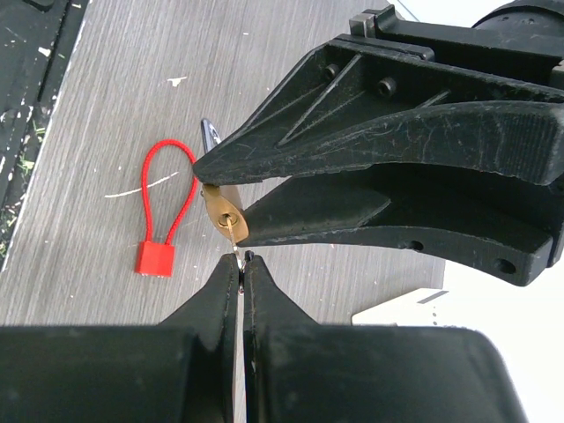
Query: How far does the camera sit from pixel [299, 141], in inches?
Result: 5.7 in
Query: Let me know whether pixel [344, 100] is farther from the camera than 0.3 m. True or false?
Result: false
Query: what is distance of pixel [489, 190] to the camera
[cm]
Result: 14.3 cm
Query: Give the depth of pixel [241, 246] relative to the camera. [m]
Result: 0.171 m
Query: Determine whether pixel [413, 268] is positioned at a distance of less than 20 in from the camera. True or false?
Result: false
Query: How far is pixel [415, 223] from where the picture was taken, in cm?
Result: 15.2 cm
